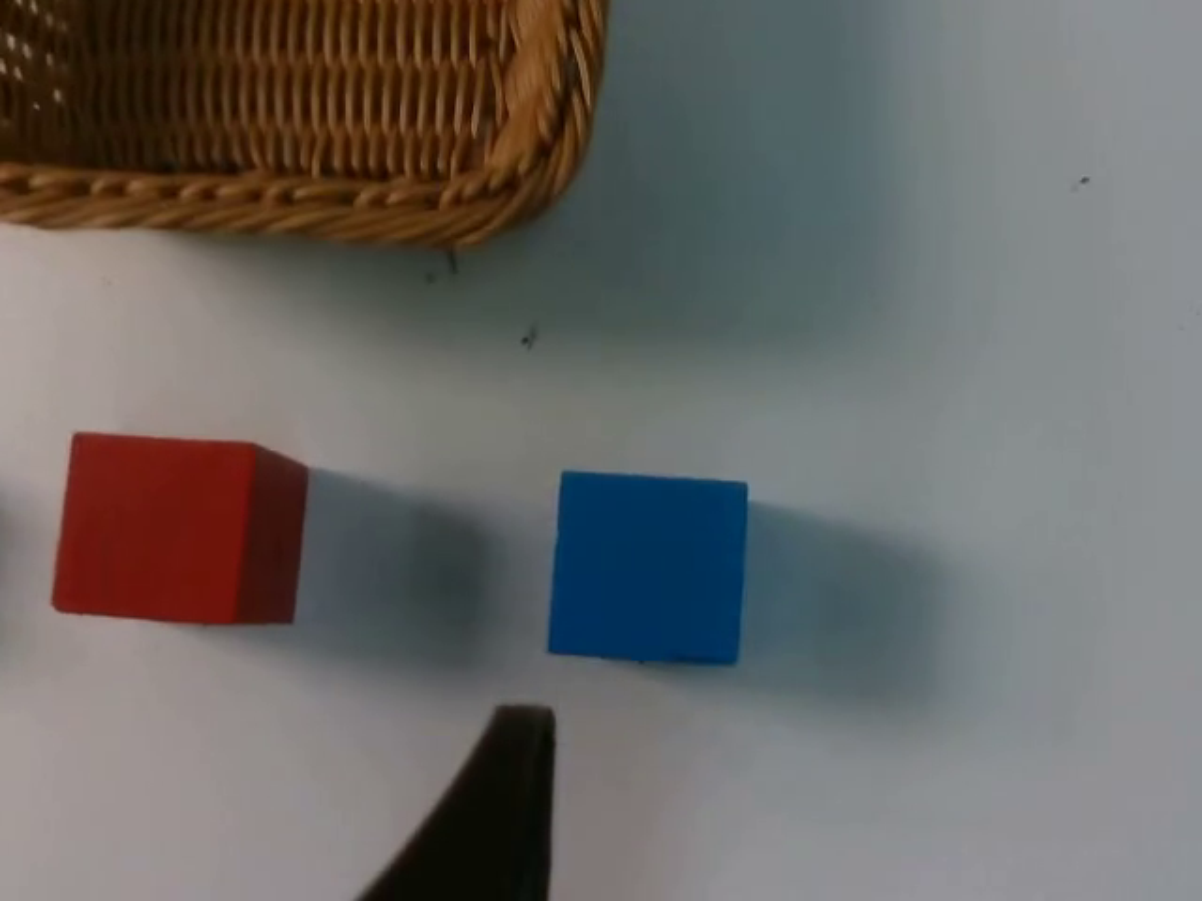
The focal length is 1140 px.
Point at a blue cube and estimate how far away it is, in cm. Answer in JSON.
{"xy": [648, 565], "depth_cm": 30.3}
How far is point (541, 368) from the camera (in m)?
0.364
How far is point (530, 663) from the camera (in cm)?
35.1
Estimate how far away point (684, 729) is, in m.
0.347
